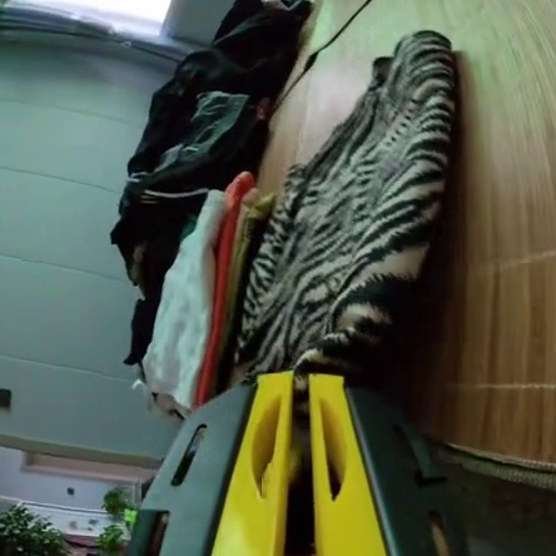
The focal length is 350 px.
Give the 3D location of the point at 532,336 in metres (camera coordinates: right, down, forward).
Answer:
(0.132, 0.021, 0.151)

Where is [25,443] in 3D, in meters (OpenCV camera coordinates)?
(-1.672, 0.916, 1.744)

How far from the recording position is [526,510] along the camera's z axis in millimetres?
119

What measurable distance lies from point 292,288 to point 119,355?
6.878 ft

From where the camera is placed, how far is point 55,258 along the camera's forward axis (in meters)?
2.13

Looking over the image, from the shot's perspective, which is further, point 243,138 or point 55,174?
point 55,174

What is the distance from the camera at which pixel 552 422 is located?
12.1 cm

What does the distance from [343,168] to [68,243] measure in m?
2.31

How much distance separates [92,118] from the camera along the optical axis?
243.8 centimetres

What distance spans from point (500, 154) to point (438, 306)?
0.397ft

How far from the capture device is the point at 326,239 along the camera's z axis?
1.135 feet

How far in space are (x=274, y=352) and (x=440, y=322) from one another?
0.19 metres

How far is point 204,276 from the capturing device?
64.9 centimetres

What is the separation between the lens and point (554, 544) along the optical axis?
0.321 feet

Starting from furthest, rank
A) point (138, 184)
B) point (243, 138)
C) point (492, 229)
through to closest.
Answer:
point (138, 184)
point (243, 138)
point (492, 229)

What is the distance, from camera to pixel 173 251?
114.7cm

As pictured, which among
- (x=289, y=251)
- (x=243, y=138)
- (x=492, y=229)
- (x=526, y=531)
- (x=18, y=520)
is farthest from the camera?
(x=18, y=520)

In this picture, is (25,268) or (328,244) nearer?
(328,244)

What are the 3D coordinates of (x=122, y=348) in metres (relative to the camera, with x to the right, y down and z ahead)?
(-1.026, 0.408, 2.141)

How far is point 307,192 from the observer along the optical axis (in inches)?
18.10

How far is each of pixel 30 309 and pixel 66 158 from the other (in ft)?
3.61

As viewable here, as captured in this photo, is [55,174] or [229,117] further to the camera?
[55,174]

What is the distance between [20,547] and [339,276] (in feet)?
13.21
